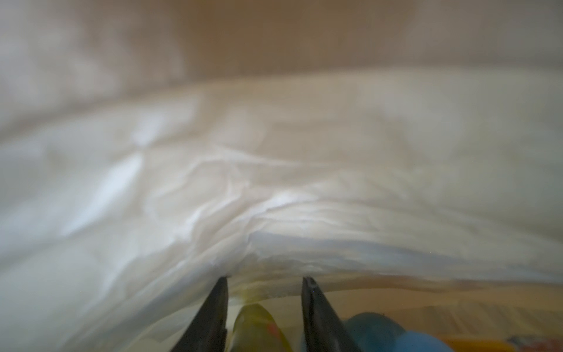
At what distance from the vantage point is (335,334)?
0.201ft

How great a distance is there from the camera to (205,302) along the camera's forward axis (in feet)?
0.251

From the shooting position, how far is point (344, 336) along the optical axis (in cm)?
6.0

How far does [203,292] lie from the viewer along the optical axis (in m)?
0.102

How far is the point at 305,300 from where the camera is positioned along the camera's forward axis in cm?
8.9

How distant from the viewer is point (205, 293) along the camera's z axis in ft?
0.351
